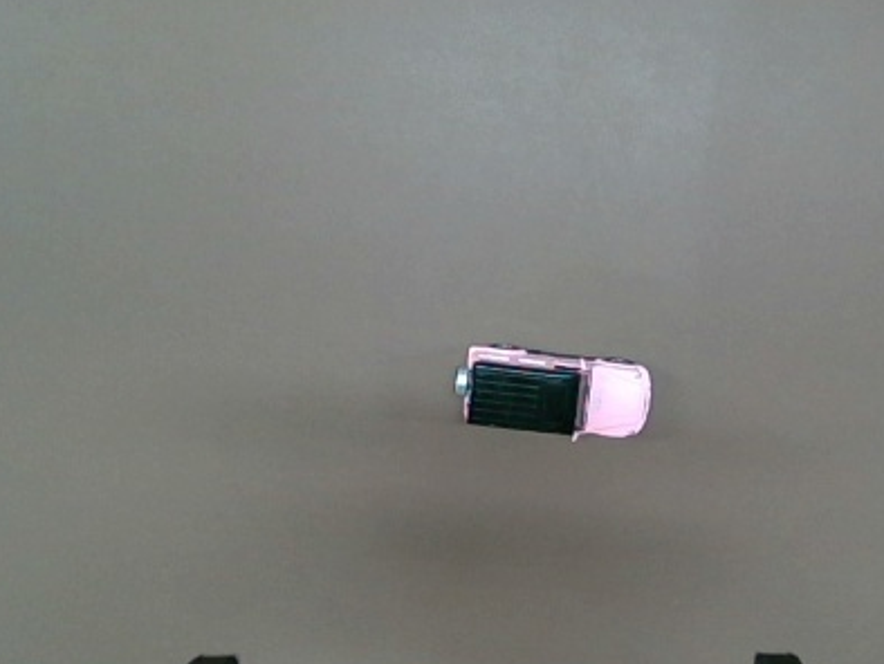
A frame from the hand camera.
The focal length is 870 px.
- Would a ruler show the small pink jeep toy as wider than 10 cm?
A: Yes
B: No
- B
- Distance of the small pink jeep toy from the lens?
A: 57 cm
B: 104 cm
- A
- How long does the small pink jeep toy measure from end to end?
A: 29 cm
B: 13 cm
- B
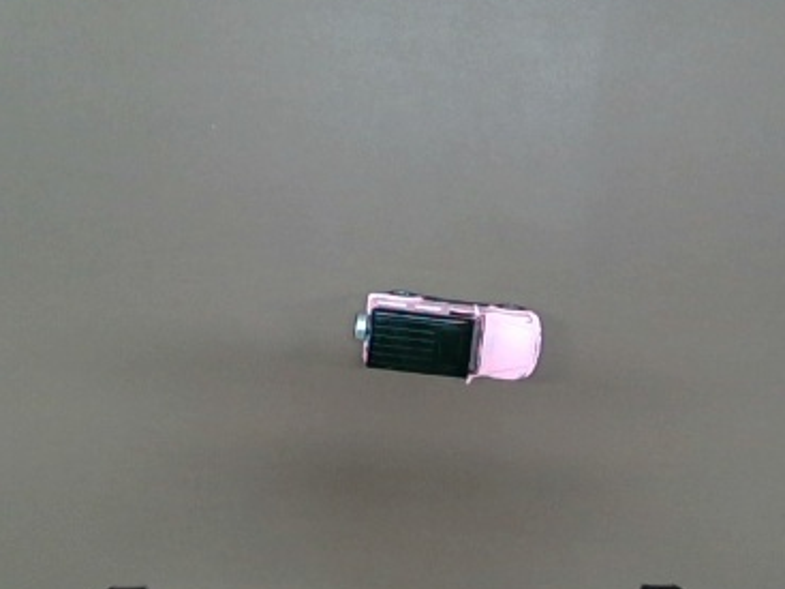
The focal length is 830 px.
- Distance of the small pink jeep toy from the lens?
A: 40 cm
B: 28 cm
C: 20 cm
D: 57 cm
- D
